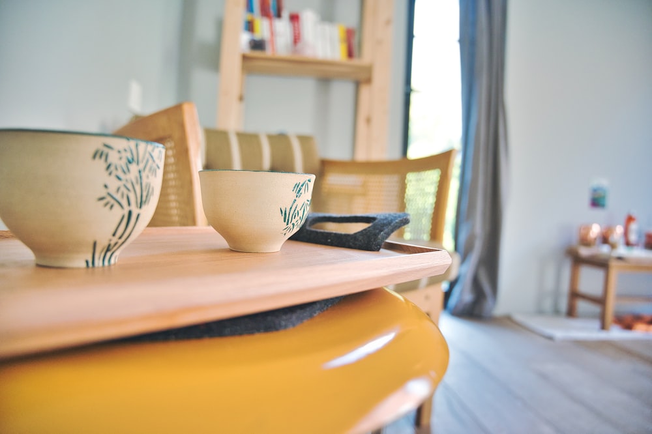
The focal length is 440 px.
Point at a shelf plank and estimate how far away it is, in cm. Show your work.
Pixel: (306, 67)
Edge pixels: (242, 62), (370, 71)
Size in pixels = √((370 − 242)² + (71 − 62)²) = 128 px
Real size ≈ 50.0 cm
Depth = focal length × real size / size in pixels = 440 × 50.0 / 128 = 171.9 cm
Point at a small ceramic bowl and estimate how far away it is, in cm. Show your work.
Pixel: (255, 206)
Edge pixels: (203, 204), (309, 208)
Size in pixels = √((309 − 203)² + (208 − 204)²) = 106 px
Real size ≈ 11.6 cm
Depth = focal length × real size / size in pixels = 440 × 11.6 / 106 = 48.2 cm
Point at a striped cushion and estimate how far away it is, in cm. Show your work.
Pixel: (260, 152)
Edge pixels: (205, 146), (319, 157)
Size in pixels = √((319 − 205)² + (157 − 146)²) = 115 px
Real size ≈ 36.0 cm
Depth = focal length × real size / size in pixels = 440 × 36.0 / 115 = 137.7 cm
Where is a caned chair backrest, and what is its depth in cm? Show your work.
Pixel: (390, 191)
Edge pixels: (315, 189), (447, 196)
Size in pixels = √((447 − 315)² + (196 − 189)²) = 132 px
Real size ≈ 37.5 cm
Depth = focal length × real size / size in pixels = 440 × 37.5 / 132 = 125.0 cm
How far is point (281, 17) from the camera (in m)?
1.720
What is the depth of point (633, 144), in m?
2.289
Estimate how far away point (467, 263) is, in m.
2.010
